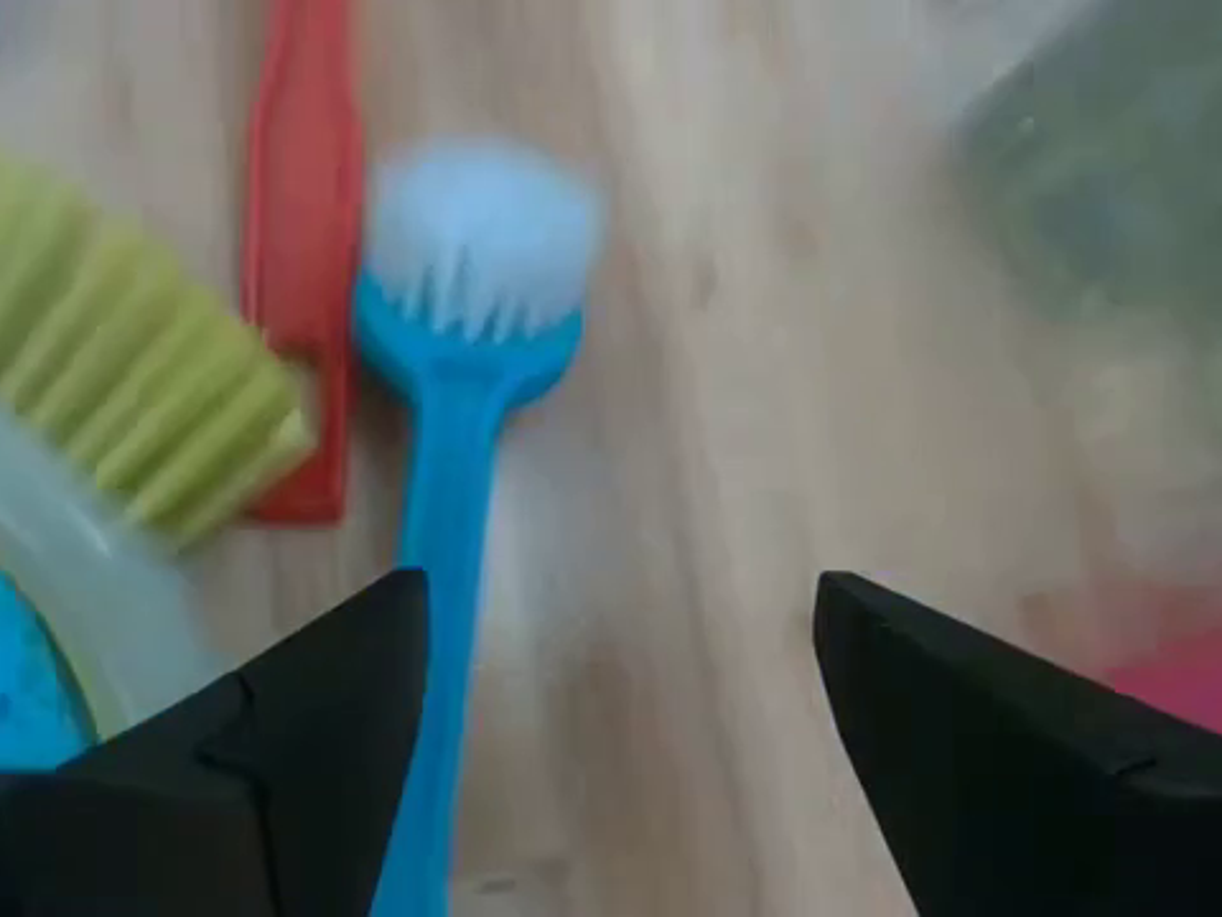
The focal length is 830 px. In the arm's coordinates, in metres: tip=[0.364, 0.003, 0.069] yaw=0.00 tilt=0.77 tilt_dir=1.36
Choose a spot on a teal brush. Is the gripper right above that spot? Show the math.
Teal brush: at (451, 436)
Where the gripper would land: (540, 664)
Offset right in the image ~ -0.021 m
Offset up in the image ~ 0.037 m
Image right, in the arm's axes = (cos(yaw), sin(yaw)) = (cos(0.00), sin(0.00)) = (1.000, 0.000)
Image up, in the arm's axes = (-sin(yaw), cos(yaw)) = (0.000, 1.000)
Move = offset right * image right + offset up * image up = -0.021 * (1.000, 0.000) + 0.037 * (0.000, 1.000) = (-0.021, 0.037) m
Target = tip + move = (0.364, 0.003) + (-0.021, 0.037) = (0.343, 0.040) m
Length of the move = sqrt((-0.021)**2 + 0.037**2) = 0.043 m
Lined up (within 0.02 m)? 0.043 >= 0.02, so no
